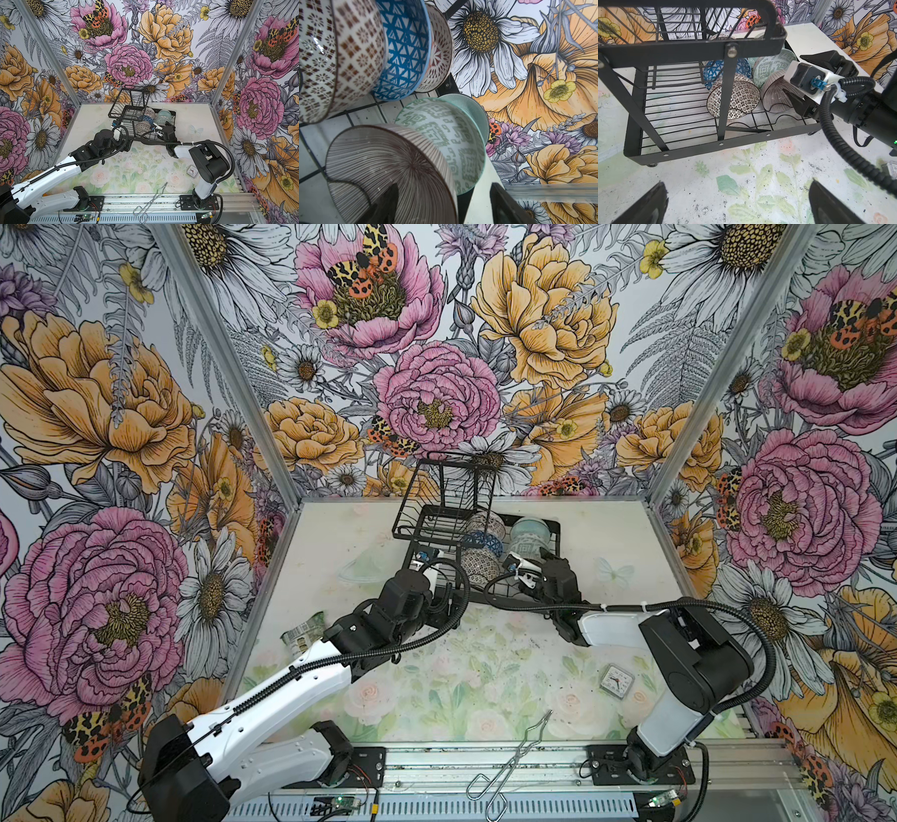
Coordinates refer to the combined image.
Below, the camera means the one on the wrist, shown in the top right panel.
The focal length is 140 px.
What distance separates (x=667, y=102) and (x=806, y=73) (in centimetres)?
31.4

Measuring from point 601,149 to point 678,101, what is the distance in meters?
0.171

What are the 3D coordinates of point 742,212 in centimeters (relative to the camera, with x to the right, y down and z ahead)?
(-0.9, 17.4, 27.3)

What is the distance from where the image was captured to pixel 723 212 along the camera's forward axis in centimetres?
26.7

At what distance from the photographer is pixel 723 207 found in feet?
0.888

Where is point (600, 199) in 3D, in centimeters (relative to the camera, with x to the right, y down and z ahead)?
(-25.4, 14.1, 23.9)

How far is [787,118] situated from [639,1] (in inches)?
14.38

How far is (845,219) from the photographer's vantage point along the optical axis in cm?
7.1

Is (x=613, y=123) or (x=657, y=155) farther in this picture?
(x=613, y=123)

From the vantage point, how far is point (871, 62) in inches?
23.92

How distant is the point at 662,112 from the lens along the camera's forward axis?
0.330 metres

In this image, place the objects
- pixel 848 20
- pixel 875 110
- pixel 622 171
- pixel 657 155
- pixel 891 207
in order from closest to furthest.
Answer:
pixel 875 110, pixel 657 155, pixel 622 171, pixel 891 207, pixel 848 20

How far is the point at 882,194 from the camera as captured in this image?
0.345 metres

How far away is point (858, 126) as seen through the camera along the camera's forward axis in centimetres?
23.0

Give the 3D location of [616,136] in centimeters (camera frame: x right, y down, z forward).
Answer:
(-27.8, 4.9, 29.0)

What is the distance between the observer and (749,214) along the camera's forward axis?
0.900ft

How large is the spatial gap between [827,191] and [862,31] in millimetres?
747

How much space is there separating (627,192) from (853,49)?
87.2 centimetres

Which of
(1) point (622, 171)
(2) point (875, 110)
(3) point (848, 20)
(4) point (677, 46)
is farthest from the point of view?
(3) point (848, 20)

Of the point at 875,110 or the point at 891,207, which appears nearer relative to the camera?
the point at 875,110

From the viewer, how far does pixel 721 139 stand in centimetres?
26.5

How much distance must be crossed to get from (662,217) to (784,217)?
263 mm

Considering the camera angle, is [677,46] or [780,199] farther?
[780,199]
